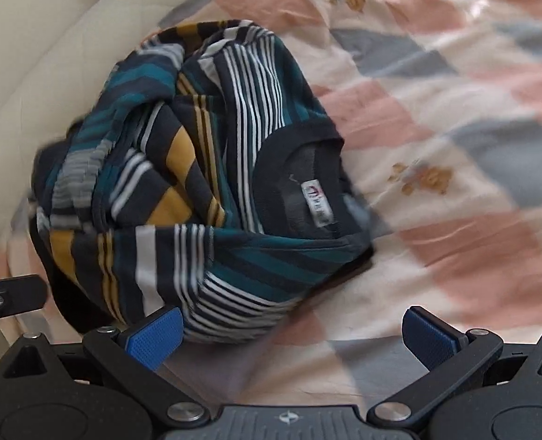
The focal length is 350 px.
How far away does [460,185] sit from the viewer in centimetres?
33.3

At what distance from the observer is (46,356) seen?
7.0 centimetres

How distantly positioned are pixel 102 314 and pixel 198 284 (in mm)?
157

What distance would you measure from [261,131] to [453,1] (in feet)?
1.52

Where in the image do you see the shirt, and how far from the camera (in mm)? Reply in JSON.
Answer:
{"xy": [199, 175], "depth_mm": 316}

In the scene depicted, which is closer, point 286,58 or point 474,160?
point 474,160

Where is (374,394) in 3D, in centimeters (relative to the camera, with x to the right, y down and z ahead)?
(9.0, 15.4, 27.2)

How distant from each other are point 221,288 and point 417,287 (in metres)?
0.19

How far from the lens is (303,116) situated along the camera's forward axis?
390 millimetres

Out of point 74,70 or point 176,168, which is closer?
point 176,168

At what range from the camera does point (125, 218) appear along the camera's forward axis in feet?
0.98

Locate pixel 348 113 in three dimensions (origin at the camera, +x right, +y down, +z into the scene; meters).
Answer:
(0.103, -0.143, 0.447)

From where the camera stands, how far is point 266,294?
289 millimetres

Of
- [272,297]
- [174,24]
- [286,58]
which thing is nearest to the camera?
[272,297]

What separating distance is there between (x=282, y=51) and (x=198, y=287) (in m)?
0.29

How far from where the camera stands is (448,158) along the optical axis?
1.154 feet

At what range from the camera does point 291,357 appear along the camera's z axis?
1.056 ft

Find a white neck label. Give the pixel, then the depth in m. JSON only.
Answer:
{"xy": [315, 204], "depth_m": 0.347}

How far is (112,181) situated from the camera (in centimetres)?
30.9
